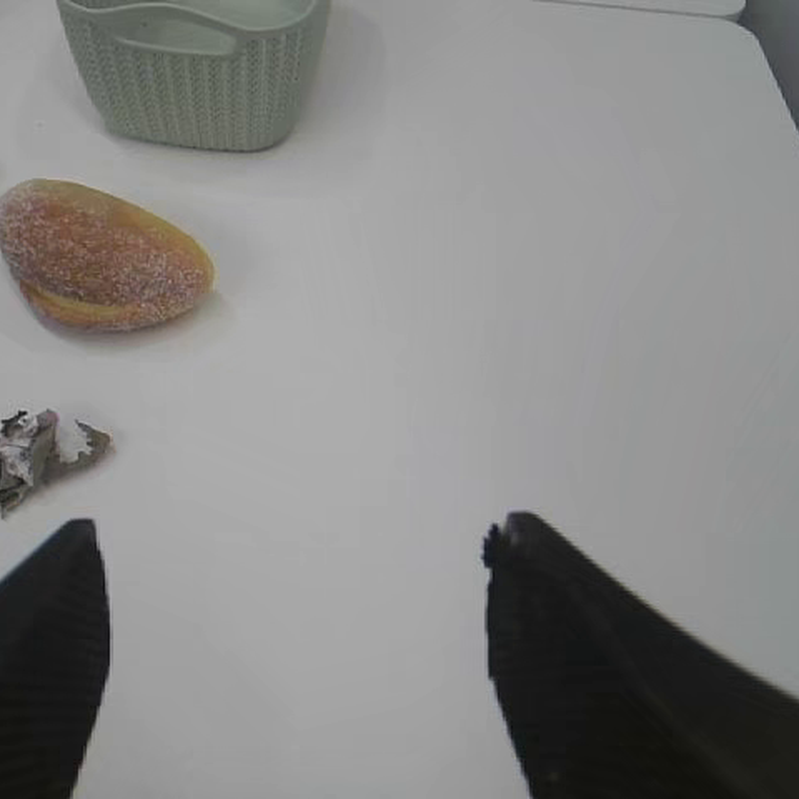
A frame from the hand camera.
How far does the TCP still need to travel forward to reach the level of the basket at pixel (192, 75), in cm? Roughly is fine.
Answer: around 38 cm
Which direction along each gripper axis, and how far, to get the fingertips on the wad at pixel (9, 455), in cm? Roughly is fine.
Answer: left: 12 cm / down: 11 cm / forward: 21 cm
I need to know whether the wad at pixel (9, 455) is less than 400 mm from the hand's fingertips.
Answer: yes
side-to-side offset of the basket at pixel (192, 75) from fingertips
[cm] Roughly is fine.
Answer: left: 5 cm
